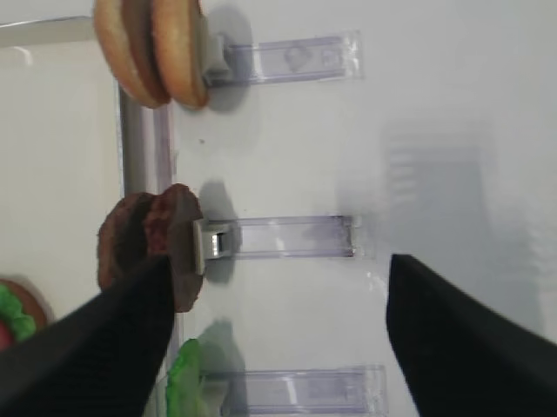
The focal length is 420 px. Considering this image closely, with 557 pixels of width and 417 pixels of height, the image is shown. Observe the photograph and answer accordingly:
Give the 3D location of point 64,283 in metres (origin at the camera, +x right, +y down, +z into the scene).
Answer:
(-0.186, 0.076, 0.368)

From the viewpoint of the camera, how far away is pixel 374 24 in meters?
0.345

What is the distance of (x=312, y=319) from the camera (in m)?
0.351

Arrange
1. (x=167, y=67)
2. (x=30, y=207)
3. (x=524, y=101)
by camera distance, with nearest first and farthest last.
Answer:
(x=167, y=67), (x=524, y=101), (x=30, y=207)

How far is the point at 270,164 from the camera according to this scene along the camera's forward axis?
35.5cm

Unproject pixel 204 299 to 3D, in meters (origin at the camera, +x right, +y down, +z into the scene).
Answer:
(-0.064, 0.088, 0.360)

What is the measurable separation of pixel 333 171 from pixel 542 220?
166 mm

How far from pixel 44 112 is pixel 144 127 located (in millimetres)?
90

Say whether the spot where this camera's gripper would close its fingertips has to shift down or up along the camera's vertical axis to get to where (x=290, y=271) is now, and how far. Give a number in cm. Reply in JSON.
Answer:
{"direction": "down", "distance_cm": 3.8}

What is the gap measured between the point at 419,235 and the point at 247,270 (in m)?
0.143

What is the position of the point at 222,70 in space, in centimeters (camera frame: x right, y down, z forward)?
(-4.7, -9.9, 33.9)

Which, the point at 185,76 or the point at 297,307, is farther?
the point at 297,307

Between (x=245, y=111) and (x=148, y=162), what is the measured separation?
95 mm

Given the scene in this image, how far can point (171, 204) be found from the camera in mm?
281

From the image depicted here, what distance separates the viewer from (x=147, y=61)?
276mm

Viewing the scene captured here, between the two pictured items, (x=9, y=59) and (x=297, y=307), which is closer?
(x=297, y=307)

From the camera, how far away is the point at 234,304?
14.07 inches

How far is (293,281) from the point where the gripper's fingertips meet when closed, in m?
0.235

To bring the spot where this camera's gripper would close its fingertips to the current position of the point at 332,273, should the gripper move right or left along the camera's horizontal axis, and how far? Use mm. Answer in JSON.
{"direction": "right", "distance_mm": 43}

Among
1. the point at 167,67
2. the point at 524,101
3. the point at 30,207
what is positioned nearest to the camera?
the point at 167,67

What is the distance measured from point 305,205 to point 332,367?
134mm

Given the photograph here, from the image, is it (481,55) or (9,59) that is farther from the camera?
(9,59)

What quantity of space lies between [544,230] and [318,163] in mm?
183

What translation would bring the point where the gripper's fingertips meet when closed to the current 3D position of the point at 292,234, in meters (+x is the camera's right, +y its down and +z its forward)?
(0.010, 0.008, 0.230)

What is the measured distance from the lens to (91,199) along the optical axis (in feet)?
1.206

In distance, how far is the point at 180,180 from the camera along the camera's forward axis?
1.190ft

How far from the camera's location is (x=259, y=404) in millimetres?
354
